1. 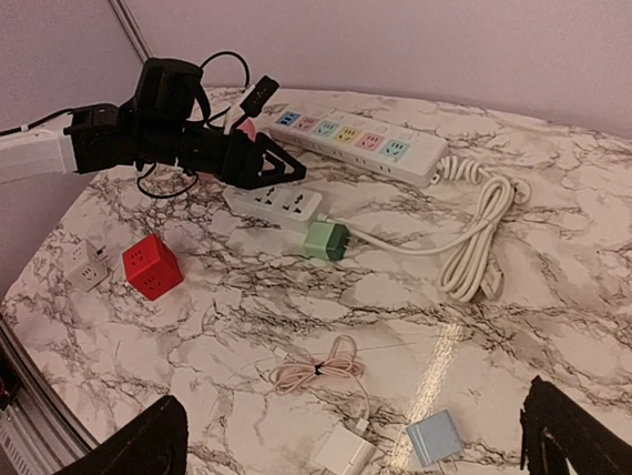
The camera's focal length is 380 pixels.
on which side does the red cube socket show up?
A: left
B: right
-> A
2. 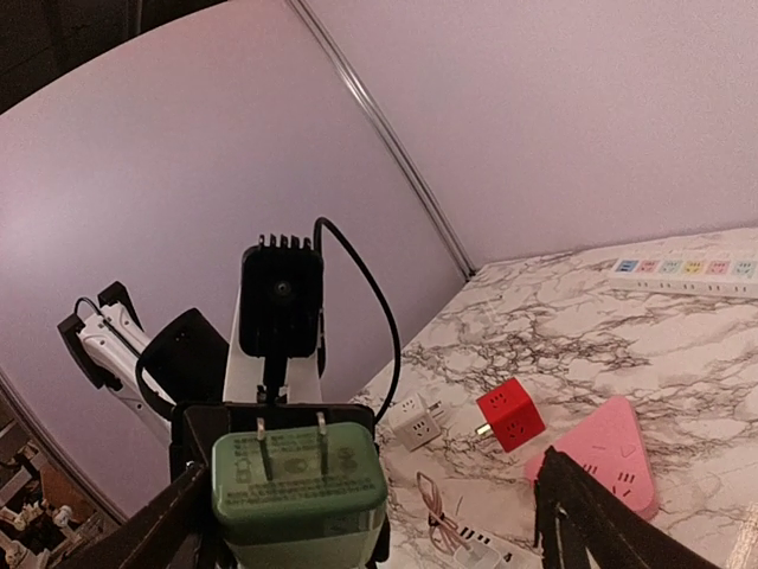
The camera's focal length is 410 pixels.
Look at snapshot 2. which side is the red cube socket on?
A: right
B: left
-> A
